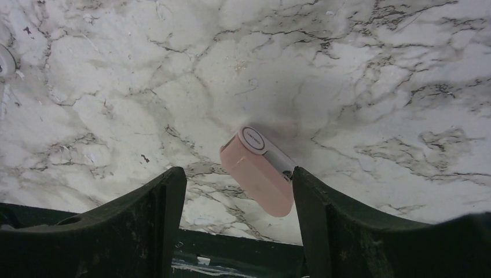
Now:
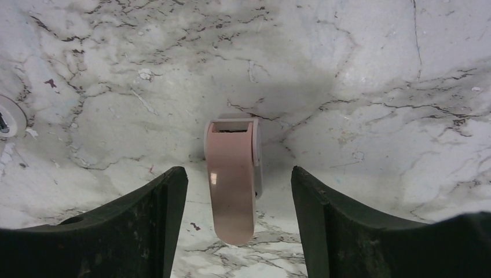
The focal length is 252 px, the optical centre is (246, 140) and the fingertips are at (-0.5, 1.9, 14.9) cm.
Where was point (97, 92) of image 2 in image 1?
[58, 36]
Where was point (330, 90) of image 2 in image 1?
[218, 21]
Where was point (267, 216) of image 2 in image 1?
[197, 146]
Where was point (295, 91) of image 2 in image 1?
[193, 24]
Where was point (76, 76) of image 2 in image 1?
[43, 23]
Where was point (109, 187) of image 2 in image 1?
[78, 121]
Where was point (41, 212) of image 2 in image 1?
[35, 147]
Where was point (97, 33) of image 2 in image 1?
out of view
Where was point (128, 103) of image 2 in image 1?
[80, 44]
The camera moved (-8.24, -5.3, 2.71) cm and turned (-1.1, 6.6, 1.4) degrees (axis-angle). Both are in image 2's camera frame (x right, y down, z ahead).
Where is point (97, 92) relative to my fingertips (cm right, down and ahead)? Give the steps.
In image 1: (58, 36)
Lens distortion: small
With the camera's turn undone = (58, 36) rotated by (1.1, -6.6, -1.4) degrees = (3, 25)
Shift in x = 3 - 97 = -94 px
Pixels from centre = 3 - 246 = -243 px
Depth = (focal length * move right - pixels from centre * move ahead) / shift = (252 * (-8.24) - (-243) * 2.71) / (-94) = (-2076.48 - (-658.53)) / (-94) = -1417.95 / (-94) = 15.1 cm
Right of the camera = (x - centre x) * depth / focal length = (97 - 246) * 15.1 / 252 = -8.9 cm
Down from the camera = (y - centre y) * depth / focal length = (92 - 140) * 15.1 / 252 = -2.9 cm
Offset = (right, down, depth) - fingertips = (-8.9, -2.9, 15.1) - (-0.5, 1.9, 14.9) = (-8.4, -4.8, 0.2) cm
Between the fingers? no
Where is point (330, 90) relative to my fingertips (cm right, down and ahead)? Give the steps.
In image 1: (218, 21)
Lens distortion: small
With the camera's turn undone = (218, 21) rotated by (1.1, -6.6, -1.4) degrees = (185, 14)
Shift in x = 185 - 330 = -145 px
Pixels from centre = 185 - 246 = -61 px
Depth = (focal length * move right - pixels from centre * move ahead) / shift = (252 * (-8.24) - (-61) * 2.71) / (-145) = (-2076.48 - (-165.31)) / (-145) = -1911.17 / (-145) = 13.2 cm
Right of the camera = (x - centre x) * depth / focal length = (330 - 246) * 13.2 / 252 = 4.4 cm
Down from the camera = (y - centre y) * depth / focal length = (90 - 140) * 13.2 / 252 = -2.6 cm
Offset = (right, down, depth) - fingertips = (4.4, -2.6, 13.2) - (-0.5, 1.9, 14.9) = (4.9, -4.5, -1.7) cm
Between the fingers? no
